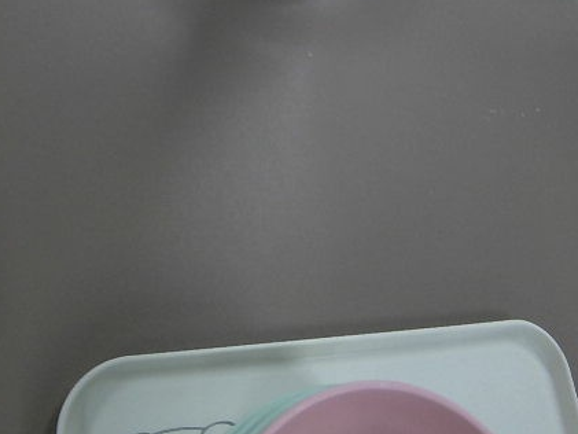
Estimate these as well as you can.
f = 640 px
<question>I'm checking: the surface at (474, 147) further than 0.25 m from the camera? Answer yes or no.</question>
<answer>Yes.</answer>
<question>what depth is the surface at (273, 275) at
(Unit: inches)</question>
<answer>Its depth is about 14 in.</answer>
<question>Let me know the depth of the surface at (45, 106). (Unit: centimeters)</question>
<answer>About 34 cm.</answer>
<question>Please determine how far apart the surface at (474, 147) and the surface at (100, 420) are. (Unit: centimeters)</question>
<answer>31 cm</answer>
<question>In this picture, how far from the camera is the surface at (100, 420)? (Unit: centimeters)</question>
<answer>It's 30 cm away.</answer>
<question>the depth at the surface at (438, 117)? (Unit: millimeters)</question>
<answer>Roughly 453 mm from the viewpoint.</answer>
